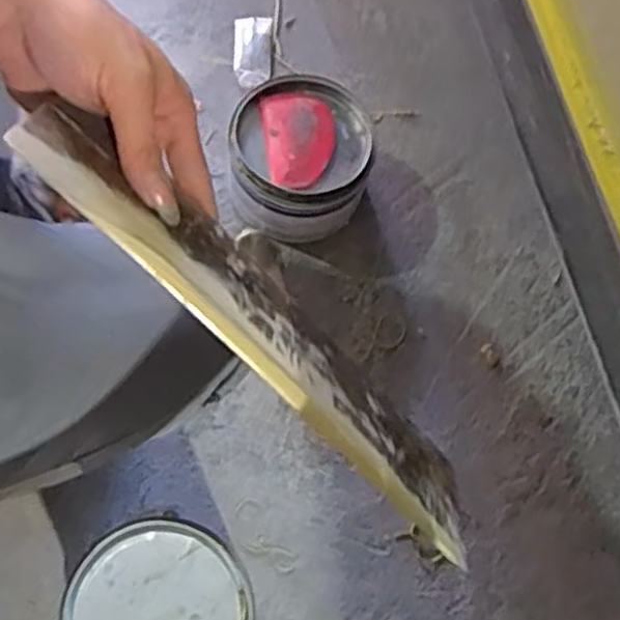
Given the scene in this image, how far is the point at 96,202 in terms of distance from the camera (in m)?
0.34

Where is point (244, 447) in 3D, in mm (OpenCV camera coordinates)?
(-69, 143, 771)

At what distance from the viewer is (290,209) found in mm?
770

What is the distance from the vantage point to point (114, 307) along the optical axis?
0.51 metres

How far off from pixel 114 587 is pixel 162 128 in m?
0.37

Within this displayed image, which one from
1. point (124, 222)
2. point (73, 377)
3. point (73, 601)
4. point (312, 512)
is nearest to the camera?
point (124, 222)

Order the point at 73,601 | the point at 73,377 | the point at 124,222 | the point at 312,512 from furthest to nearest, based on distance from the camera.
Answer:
the point at 312,512
the point at 73,601
the point at 73,377
the point at 124,222

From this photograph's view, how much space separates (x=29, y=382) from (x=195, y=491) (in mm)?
326

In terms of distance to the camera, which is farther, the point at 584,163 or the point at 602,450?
the point at 602,450

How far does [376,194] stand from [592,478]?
1.277ft

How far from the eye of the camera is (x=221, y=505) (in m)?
0.75

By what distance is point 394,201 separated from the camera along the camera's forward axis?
87.4 cm

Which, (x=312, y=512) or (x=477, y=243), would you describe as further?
(x=477, y=243)

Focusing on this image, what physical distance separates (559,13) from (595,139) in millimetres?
63

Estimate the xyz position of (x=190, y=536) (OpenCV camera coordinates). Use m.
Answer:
(-0.096, 0.181, 0.589)

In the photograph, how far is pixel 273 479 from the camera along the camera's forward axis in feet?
2.51

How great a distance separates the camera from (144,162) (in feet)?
1.21

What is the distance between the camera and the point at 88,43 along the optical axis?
347 millimetres

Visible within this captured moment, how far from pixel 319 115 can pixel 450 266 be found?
0.22m

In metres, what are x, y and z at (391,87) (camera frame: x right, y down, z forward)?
(0.096, -0.266, 0.913)

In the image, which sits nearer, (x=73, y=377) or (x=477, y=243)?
(x=73, y=377)

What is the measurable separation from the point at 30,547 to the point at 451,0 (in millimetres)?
801

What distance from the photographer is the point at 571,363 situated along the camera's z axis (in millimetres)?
837
